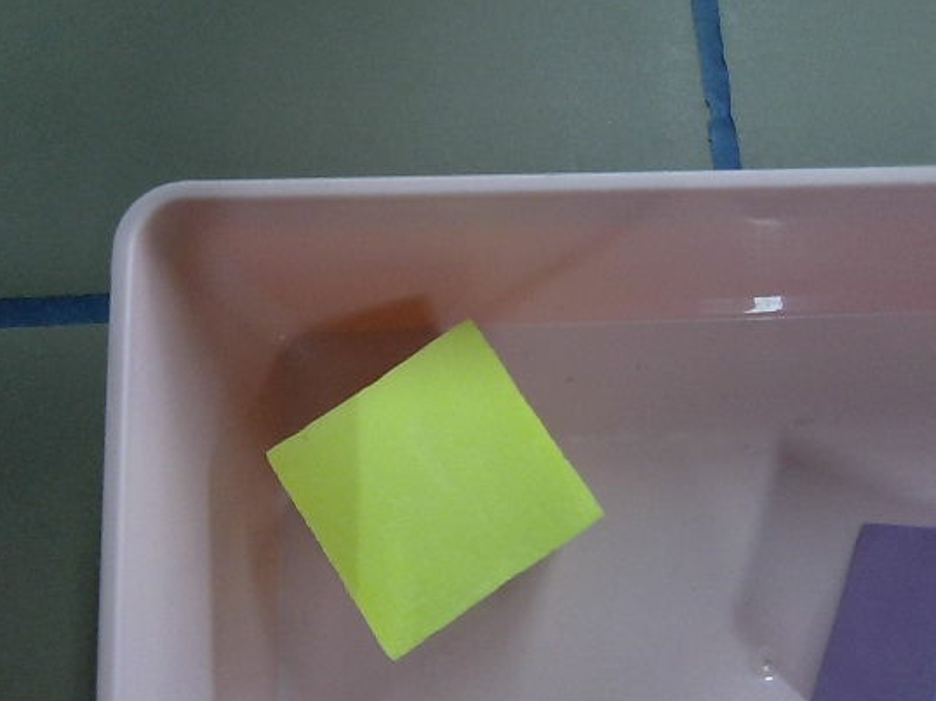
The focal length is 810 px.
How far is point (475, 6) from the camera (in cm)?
29.4
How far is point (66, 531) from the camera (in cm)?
25.9
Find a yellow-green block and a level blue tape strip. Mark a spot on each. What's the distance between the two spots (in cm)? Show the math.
Yellow-green block: pixel (434, 486), depth ≈ 20.4 cm
Level blue tape strip: pixel (715, 133), depth ≈ 28.8 cm
Offset in the image plane ≈ 14.7 cm
Depth offset = 28.8 - 20.4 = 8.4 cm
Total distance = √(offset in the image plane² + depth offset²) = √(14.7² + 8.4²) = 16.9 cm
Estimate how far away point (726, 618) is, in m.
0.257
